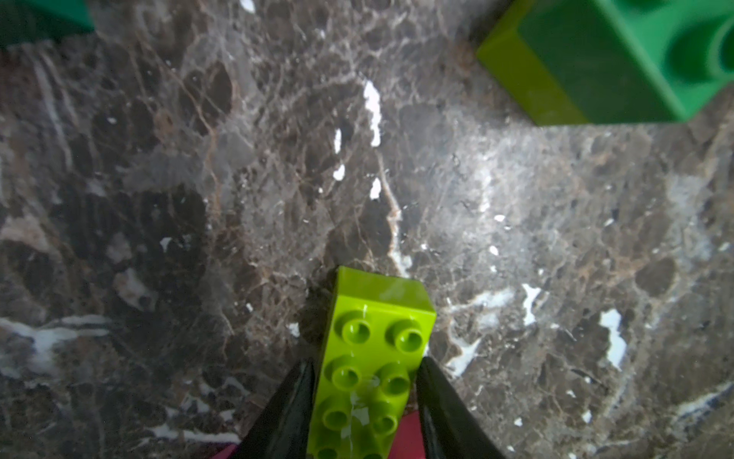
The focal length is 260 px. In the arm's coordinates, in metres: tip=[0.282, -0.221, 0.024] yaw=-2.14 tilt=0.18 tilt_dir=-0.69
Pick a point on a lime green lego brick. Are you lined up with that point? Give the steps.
Lime green lego brick: pixel (373, 358)
Going straight down, the gripper lands at: (360, 368)
Offset right in the picture: about 0.004 m
Offset up in the picture: about 0.012 m
Picture right, in the arm's axes = (cos(yaw), sin(yaw)) = (cos(-2.14), sin(-2.14)) = (-0.539, -0.842)
Picture up, in the arm's axes = (-sin(yaw), cos(yaw)) = (0.842, -0.539)
Move = offset right * picture right + offset up * picture up = 0.004 * (-0.539, -0.842) + 0.012 * (0.842, -0.539) = (0.008, -0.010) m
New position = tip + move = (0.282, -0.221) + (0.008, -0.010) = (0.290, -0.231) m
Length of the move = sqrt(0.008^2 + (-0.010)^2) = 0.013 m
Lined up (within 0.02 m)? 0.013 < 0.02, so yes
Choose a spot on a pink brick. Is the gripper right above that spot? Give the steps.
Pink brick: pixel (406, 433)
Going straight down, the gripper lands at: (360, 368)
Offset right in the picture: about 0.019 m
Offset up in the picture: about -0.038 m
Picture right, in the arm's axes = (cos(yaw), sin(yaw)) = (cos(-2.14), sin(-2.14)) = (-0.539, -0.842)
Picture up, in the arm's axes = (-sin(yaw), cos(yaw)) = (0.842, -0.539)
Move = offset right * picture right + offset up * picture up = 0.019 * (-0.539, -0.842) + (-0.038) * (0.842, -0.539) = (-0.042, 0.004) m
New position = tip + move = (0.282, -0.221) + (-0.042, 0.004) = (0.240, -0.217) m
Length of the move = sqrt((-0.042)^2 + 0.004^2) = 0.042 m
Lined up (within 0.02 m)? 0.042 >= 0.02, so no
